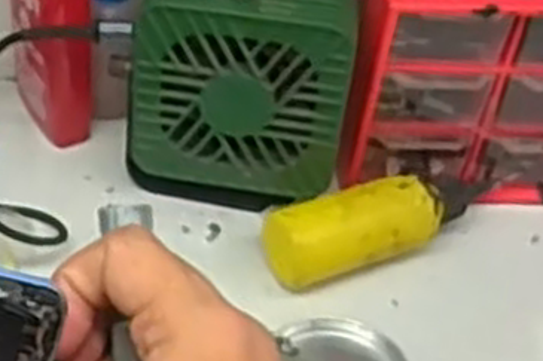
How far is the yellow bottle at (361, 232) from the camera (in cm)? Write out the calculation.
Edge pixels: (263, 254), (488, 187)
Physical span ≈ 11.2 cm
Span in pixels = √((488 - 263)² + (254 - 187)²) = 235 px
Focal length ≈ 1100 px
Depth = focal length · physical span / span in pixels = 1100 · 11.2 / 235 = 52.4 cm
